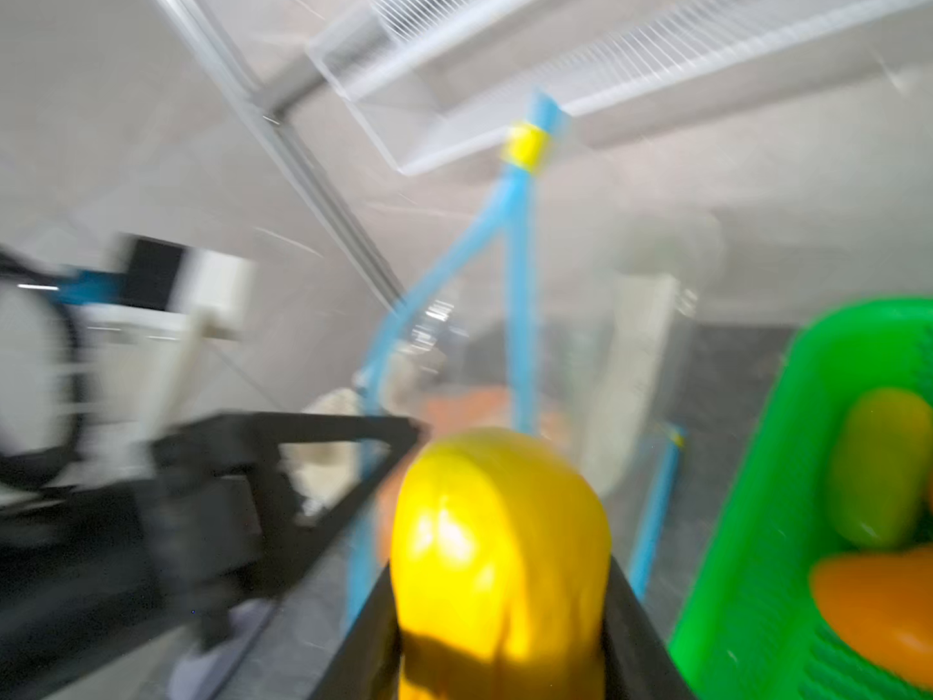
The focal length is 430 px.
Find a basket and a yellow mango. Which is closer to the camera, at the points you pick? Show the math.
Basket: pixel (783, 473), depth: about 28.4 cm
Yellow mango: pixel (502, 554), depth: about 6.5 cm
Comparison: 6.5 < 28.4
Closer to the camera: yellow mango
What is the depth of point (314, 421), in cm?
19.0
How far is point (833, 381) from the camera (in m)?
0.320
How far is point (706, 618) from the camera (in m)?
0.243
